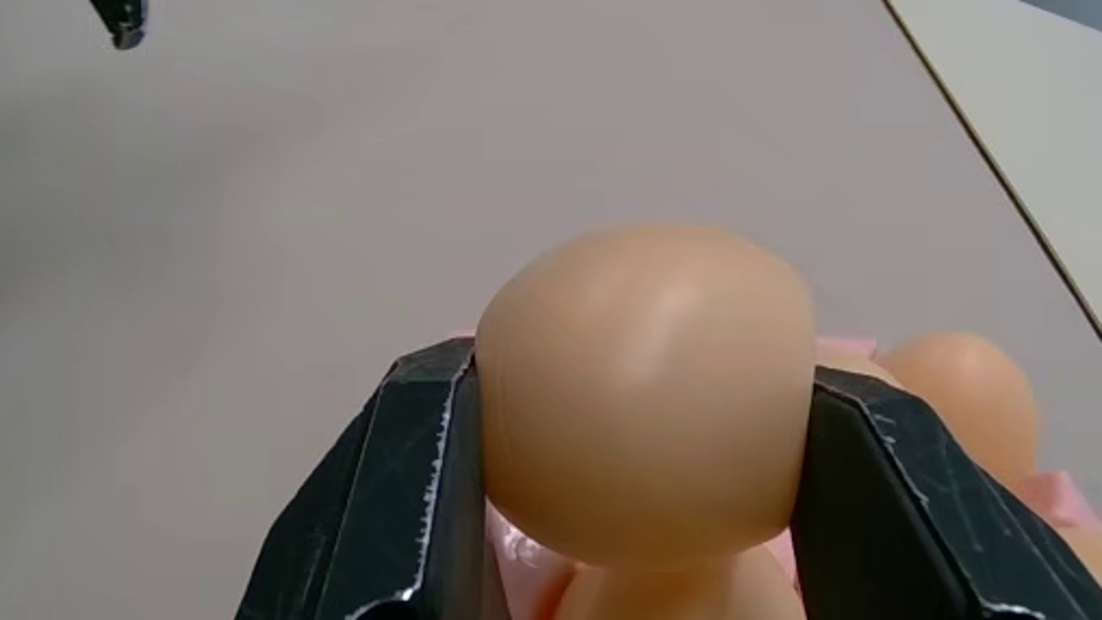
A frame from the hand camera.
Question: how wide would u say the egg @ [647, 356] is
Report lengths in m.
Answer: 0.033

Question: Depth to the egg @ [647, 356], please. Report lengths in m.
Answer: 0.081

